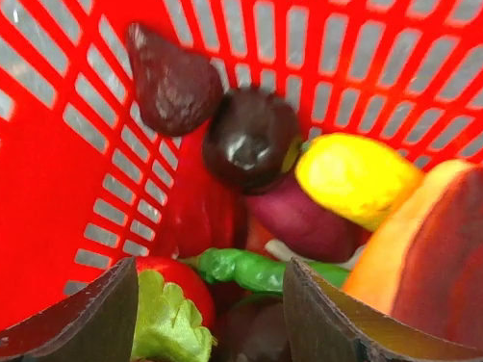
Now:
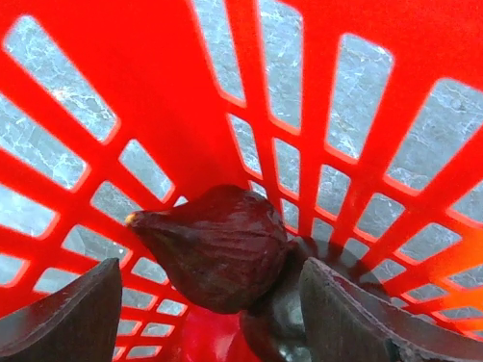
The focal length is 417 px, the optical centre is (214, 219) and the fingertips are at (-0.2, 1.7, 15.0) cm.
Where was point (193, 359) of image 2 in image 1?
[181, 219]
